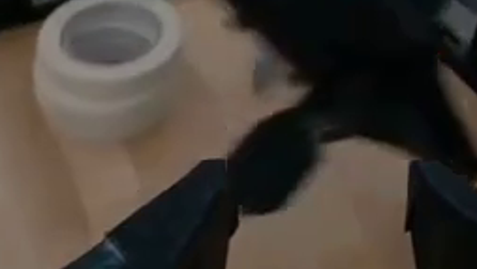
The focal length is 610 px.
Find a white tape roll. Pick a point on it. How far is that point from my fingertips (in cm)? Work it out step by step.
Where the fingertips would meet: pixel (322, 183), depth ≈ 10.9 cm
White tape roll: pixel (109, 42), depth ≈ 52.0 cm
Ahead = object depth - fingertip depth = 52.0 - 10.9 = 41.1 cm
Right of the fingertips ≈ -14.1 cm
Down from the fingertips ≈ -5.0 cm
Straight-line distance = √(ahead² + right² + down²) = √(41.1² + (-14.1)² + (-5.0)²) = 43.7 cm
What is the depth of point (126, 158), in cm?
47.2
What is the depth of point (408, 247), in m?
0.43
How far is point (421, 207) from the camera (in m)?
0.10
